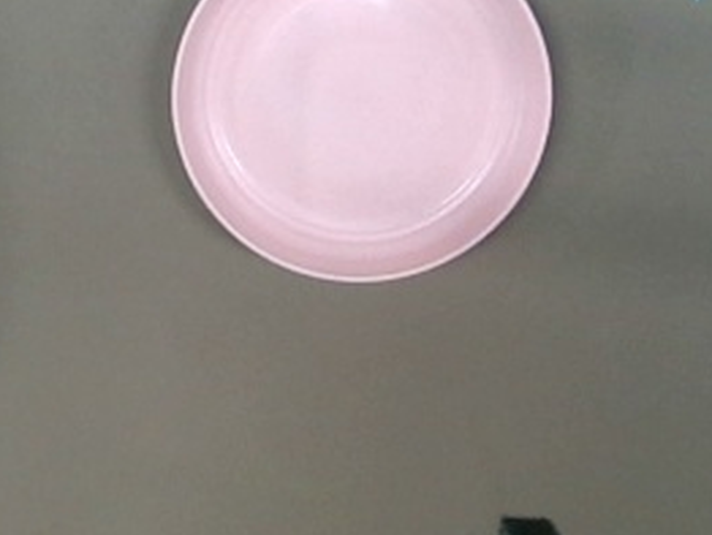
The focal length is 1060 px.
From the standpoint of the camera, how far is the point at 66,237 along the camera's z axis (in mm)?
601

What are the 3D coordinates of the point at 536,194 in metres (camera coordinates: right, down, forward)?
(0.099, -0.042, 0.598)

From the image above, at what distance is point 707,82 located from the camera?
1.892 feet

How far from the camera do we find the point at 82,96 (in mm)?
572

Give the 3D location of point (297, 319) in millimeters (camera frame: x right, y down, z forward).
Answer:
(-35, 29, 622)

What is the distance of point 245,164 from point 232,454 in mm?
186

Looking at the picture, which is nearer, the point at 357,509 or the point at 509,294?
the point at 509,294

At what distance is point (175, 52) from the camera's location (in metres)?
0.565

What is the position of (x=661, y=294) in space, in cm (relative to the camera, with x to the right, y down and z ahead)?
(17.2, 1.4, 62.0)

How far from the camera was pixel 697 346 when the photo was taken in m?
0.632

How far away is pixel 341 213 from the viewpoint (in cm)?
59.4

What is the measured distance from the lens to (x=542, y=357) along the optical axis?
2.077 ft

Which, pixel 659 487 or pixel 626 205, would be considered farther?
pixel 659 487

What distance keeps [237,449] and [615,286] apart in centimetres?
24.4

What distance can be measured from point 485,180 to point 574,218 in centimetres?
5.9

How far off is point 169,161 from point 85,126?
0.051m

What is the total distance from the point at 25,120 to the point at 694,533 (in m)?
0.470

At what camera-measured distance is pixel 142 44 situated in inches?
22.15

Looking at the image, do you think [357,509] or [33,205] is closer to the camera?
[33,205]

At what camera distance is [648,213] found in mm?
603

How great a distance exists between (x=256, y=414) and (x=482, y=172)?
200 mm
